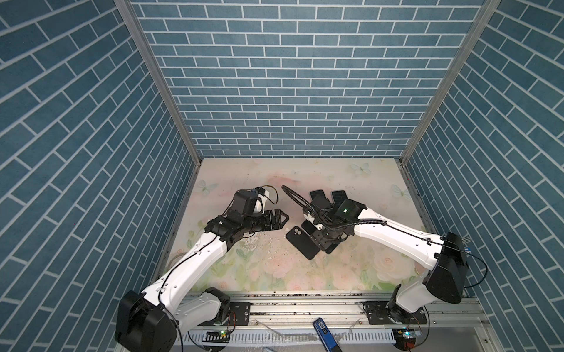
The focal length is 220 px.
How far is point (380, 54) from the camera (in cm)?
84.3
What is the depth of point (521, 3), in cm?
63.8
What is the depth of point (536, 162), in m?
0.590
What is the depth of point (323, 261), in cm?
87.3
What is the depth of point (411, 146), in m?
1.188
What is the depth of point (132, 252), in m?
0.764
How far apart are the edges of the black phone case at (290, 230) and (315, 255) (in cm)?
15.1
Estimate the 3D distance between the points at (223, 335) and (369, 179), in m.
0.942
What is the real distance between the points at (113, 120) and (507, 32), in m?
1.268
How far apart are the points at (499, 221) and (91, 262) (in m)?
1.231
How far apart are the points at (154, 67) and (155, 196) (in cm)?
51.5
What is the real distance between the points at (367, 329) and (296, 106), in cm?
92.6
